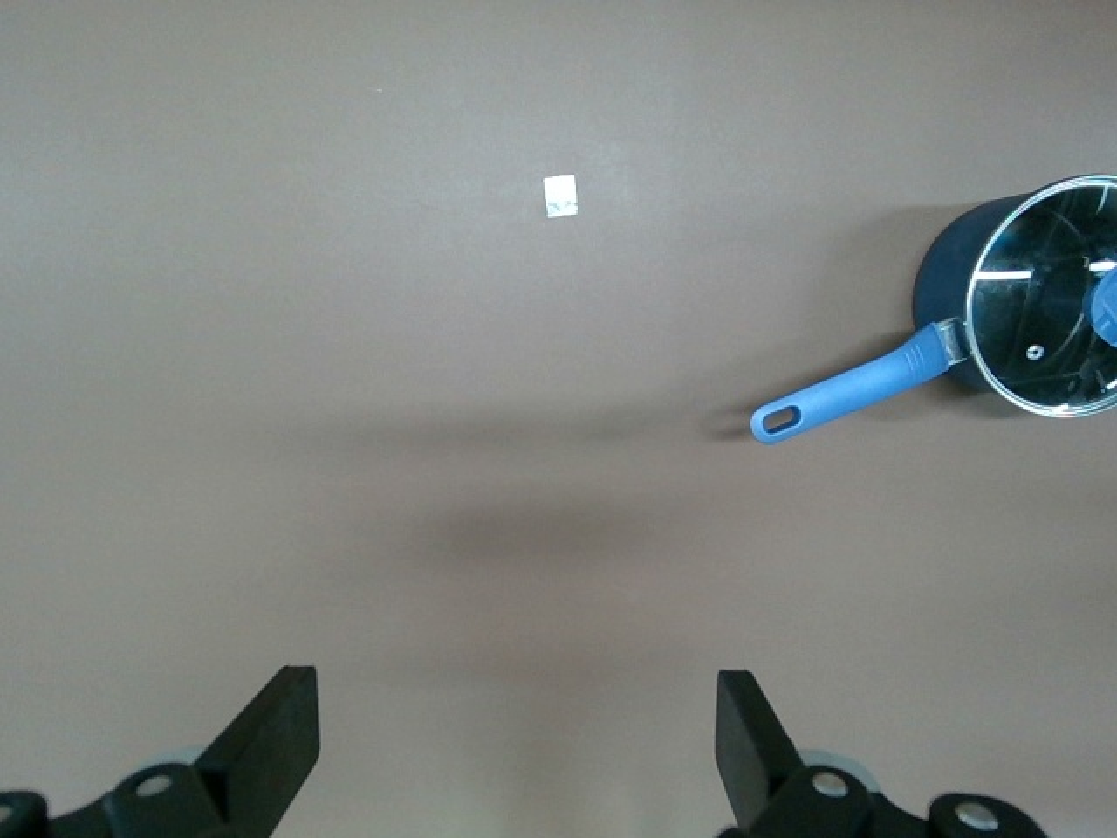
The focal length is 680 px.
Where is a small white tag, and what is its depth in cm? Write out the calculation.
Pixel: (561, 196)
Edges: (558, 175), (563, 216)
Size in the image = √((563 - 558)² + (216 - 175)²) = 41 px
True size ≈ 3.2 cm
Depth = focal length × true size / size in the image = 680 × 3.2 / 41 = 53.1 cm
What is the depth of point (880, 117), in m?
0.534
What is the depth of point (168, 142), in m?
0.518
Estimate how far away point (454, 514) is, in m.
0.584
